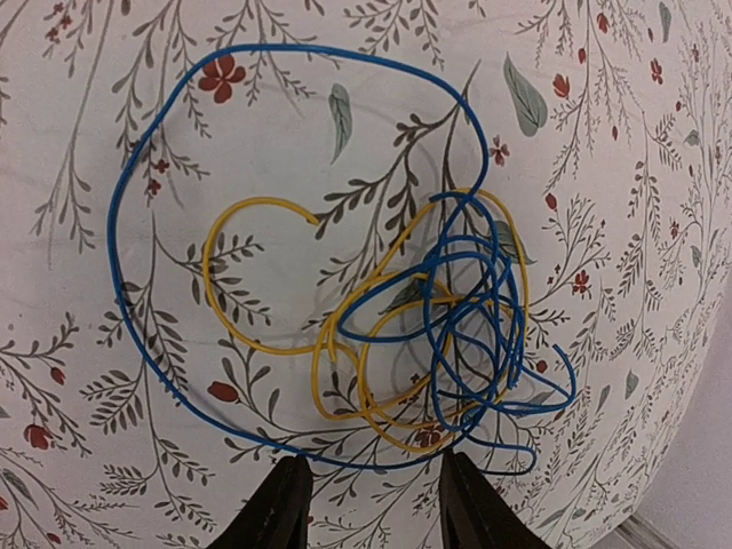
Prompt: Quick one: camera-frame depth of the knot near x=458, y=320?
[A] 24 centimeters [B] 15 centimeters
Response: [B] 15 centimeters

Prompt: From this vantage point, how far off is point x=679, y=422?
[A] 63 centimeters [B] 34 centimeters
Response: [B] 34 centimeters

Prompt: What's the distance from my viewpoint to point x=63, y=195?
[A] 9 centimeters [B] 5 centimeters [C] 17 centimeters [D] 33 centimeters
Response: [A] 9 centimeters

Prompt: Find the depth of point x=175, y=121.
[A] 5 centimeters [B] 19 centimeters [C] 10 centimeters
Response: [C] 10 centimeters

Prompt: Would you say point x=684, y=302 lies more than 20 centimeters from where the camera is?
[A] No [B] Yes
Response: [B] Yes

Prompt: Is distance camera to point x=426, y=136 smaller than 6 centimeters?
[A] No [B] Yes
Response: [A] No

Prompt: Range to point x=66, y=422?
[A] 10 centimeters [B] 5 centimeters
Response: [A] 10 centimeters

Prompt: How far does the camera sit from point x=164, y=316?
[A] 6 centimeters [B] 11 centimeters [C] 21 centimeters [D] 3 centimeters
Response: [B] 11 centimeters

